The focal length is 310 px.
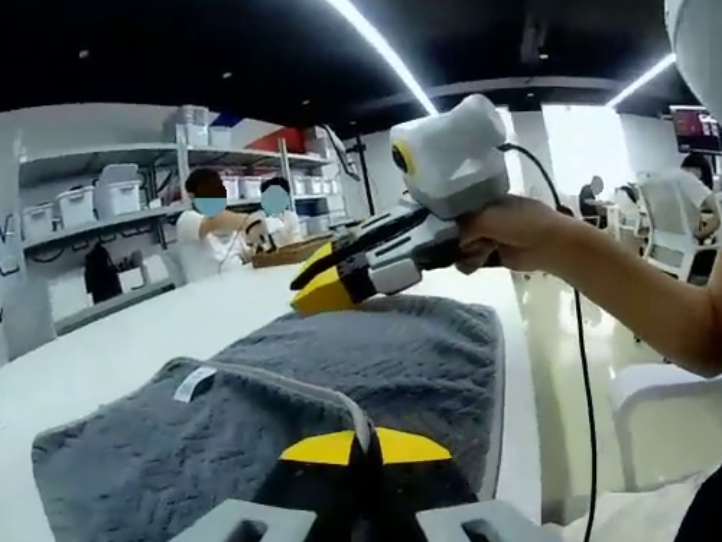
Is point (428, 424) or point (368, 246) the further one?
point (368, 246)

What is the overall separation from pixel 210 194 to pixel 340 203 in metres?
3.578

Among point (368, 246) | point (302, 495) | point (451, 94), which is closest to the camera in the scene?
point (302, 495)

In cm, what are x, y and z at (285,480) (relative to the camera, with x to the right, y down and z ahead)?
(-2.1, 5.7, 6.7)

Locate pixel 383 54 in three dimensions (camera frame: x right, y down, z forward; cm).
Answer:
(22.9, -228.4, 261.4)

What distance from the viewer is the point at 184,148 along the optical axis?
2198 millimetres

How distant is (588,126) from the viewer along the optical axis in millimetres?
4071

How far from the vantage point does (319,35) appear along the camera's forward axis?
95.75 inches

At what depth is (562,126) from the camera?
4.313 m

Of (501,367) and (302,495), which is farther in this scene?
(501,367)

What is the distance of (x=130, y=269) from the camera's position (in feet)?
6.866

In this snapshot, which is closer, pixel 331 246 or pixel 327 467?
pixel 327 467

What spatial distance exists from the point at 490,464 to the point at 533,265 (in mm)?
154

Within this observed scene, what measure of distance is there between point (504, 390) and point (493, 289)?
0.967ft

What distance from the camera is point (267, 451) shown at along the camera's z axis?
0.170 meters

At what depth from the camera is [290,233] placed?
2.391m

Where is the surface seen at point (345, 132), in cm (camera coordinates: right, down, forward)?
(-29.1, -268.3, 547.6)

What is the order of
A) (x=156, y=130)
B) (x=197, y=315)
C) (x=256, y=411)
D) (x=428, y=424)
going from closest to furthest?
1. (x=428, y=424)
2. (x=256, y=411)
3. (x=197, y=315)
4. (x=156, y=130)

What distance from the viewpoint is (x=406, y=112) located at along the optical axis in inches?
200.08

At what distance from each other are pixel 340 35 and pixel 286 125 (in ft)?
7.382

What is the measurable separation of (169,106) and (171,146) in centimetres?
114.9

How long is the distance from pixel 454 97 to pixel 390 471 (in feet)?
19.154

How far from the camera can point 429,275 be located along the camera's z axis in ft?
2.078
